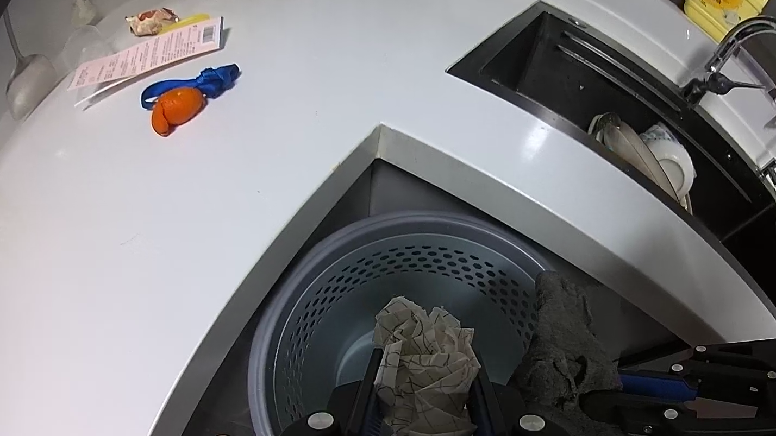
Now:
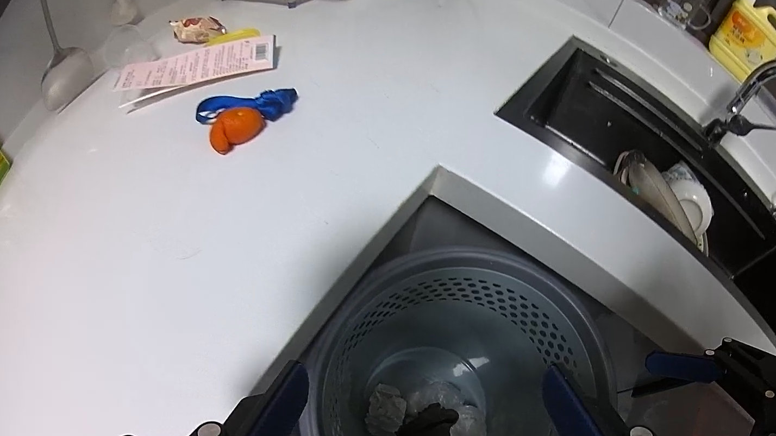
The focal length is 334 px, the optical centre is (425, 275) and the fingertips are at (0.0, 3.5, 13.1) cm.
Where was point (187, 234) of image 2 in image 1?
[128, 218]
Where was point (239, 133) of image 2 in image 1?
[178, 113]
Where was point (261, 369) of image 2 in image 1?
[191, 351]
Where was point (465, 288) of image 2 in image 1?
[426, 257]
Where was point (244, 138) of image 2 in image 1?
[185, 118]
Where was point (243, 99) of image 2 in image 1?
[185, 80]
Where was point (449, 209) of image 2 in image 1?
[401, 173]
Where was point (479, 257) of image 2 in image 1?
[435, 221]
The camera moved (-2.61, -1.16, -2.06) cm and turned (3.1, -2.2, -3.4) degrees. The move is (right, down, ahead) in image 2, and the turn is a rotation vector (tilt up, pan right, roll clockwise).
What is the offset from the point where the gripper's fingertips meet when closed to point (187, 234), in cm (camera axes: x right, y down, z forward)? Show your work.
Same point in image 1: (128, 218)
Lens distortion: too large to triangulate
Depth ≈ 17.8 cm
Right of the camera ≈ -15.7 cm
Down from the camera ≈ -2.7 cm
Offset = (right, down, depth) − fingertips = (-15.7, -2.7, 17.8) − (0.0, 3.5, 13.1) = (-15.7, -6.2, 4.7) cm
Between the fingers? no
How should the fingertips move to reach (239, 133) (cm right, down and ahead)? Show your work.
Same point in image 1: (178, 113)
Lens distortion: too large to triangulate
Depth ≈ 20.5 cm
Right of the camera ≈ -14.0 cm
Down from the camera ≈ -10.6 cm
Offset = (right, down, depth) − fingertips = (-14.0, -10.6, 20.5) − (0.0, 3.5, 13.1) = (-14.0, -14.1, 7.4) cm
Between the fingers? no
